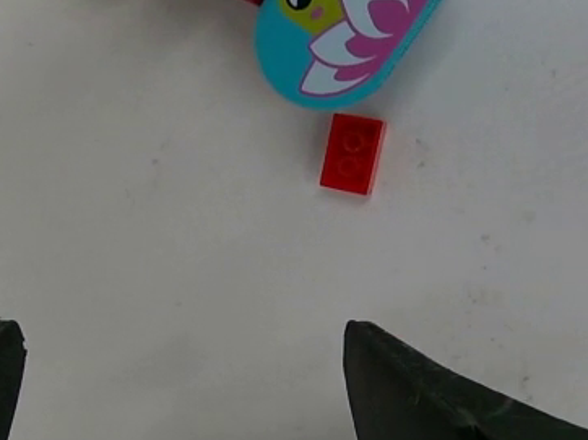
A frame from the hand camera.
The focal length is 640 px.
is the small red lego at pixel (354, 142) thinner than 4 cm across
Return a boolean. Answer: true
